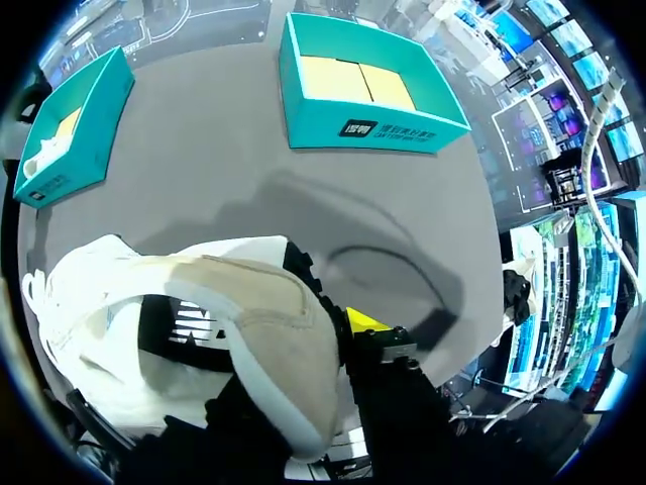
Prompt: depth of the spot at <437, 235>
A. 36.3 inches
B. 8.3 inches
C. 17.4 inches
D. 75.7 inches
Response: C.

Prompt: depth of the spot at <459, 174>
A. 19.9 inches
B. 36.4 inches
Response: A.

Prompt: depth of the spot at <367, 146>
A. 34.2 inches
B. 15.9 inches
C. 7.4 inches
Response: B.

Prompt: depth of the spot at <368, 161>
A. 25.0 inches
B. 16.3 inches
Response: B.

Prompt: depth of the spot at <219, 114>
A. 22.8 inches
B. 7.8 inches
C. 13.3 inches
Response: C.

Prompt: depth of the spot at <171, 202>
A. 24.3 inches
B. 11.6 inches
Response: B.

